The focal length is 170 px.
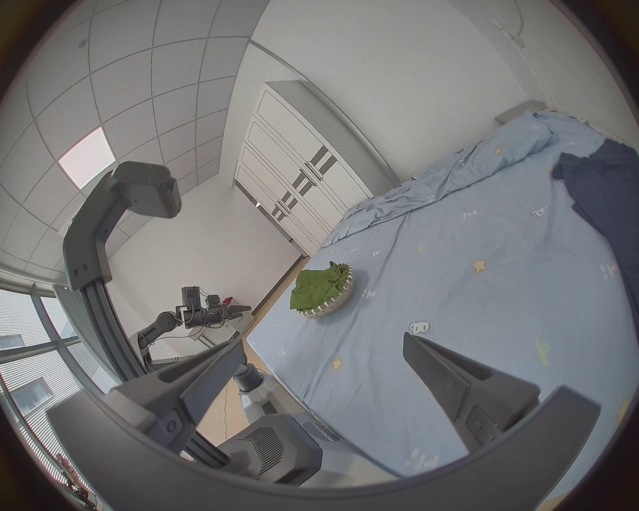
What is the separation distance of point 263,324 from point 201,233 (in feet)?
10.10

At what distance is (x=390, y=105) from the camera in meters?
1.20

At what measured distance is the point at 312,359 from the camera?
49.1 centimetres

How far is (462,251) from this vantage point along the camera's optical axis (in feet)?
1.24

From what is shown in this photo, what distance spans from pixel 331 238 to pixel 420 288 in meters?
1.04

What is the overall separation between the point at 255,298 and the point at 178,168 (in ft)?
9.57

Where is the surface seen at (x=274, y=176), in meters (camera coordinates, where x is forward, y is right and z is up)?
(1.976, -0.546, 0.982)

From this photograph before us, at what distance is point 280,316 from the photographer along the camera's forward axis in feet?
3.19

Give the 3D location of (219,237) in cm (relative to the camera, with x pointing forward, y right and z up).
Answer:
(331.3, -208.4, 40.0)

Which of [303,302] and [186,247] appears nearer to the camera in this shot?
[303,302]

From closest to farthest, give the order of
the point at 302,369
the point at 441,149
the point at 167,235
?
the point at 302,369 < the point at 441,149 < the point at 167,235

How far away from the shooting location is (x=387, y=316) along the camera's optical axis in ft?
1.38

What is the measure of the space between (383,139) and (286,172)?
1.11 m

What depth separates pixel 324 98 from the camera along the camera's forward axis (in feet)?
4.71

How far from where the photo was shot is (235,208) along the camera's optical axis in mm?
3595

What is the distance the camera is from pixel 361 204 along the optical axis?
4.698ft

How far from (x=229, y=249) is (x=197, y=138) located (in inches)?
85.69

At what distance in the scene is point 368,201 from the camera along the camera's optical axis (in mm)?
1389

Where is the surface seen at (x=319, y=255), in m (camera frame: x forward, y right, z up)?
(1.401, 0.007, 0.001)

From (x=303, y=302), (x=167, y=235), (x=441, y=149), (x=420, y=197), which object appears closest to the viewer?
(x=303, y=302)

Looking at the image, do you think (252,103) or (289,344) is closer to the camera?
(289,344)

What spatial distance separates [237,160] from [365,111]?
8.458ft

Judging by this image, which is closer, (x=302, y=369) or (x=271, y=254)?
(x=302, y=369)
